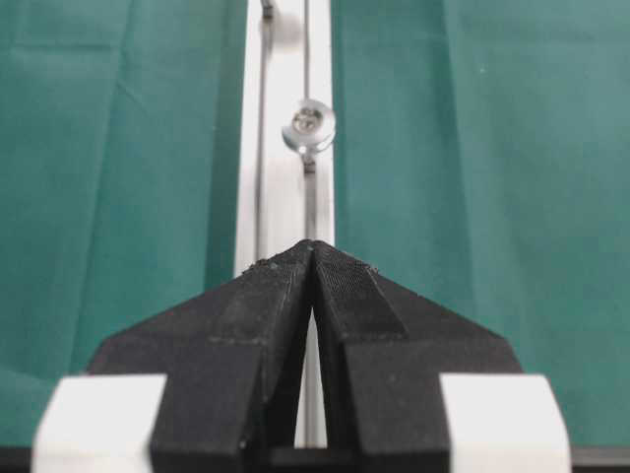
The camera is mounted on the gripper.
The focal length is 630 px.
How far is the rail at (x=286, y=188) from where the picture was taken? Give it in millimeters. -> 410
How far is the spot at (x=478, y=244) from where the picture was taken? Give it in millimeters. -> 399
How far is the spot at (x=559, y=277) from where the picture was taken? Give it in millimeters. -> 389
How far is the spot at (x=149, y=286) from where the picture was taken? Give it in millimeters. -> 390
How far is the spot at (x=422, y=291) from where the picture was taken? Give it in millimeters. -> 383
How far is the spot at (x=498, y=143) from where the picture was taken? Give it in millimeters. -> 436
